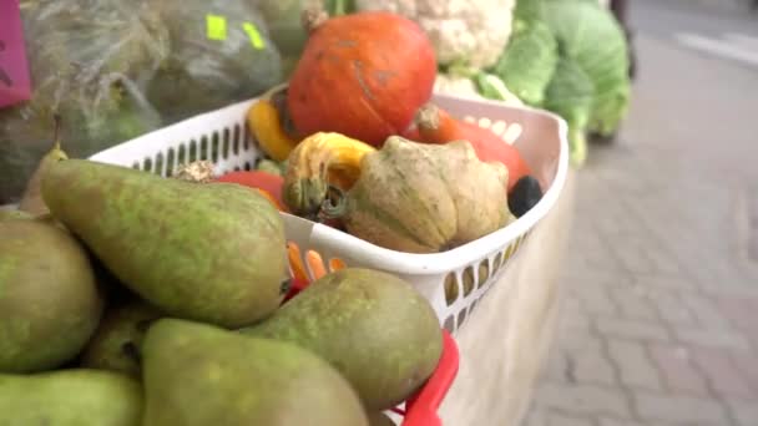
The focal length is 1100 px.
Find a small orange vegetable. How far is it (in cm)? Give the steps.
Pixel: (475, 136)
Edges: (418, 112), (530, 171)
Apparent span = sqrt((530 - 418)^2 + (171 - 112)^2) = 127 px
Actual span: about 9.7 cm
Depth = focal length * actual span / apparent span = 1100 * 9.7 / 127 = 84.0 cm
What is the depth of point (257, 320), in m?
0.620
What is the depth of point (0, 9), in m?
0.754
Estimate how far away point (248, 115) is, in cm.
93.3
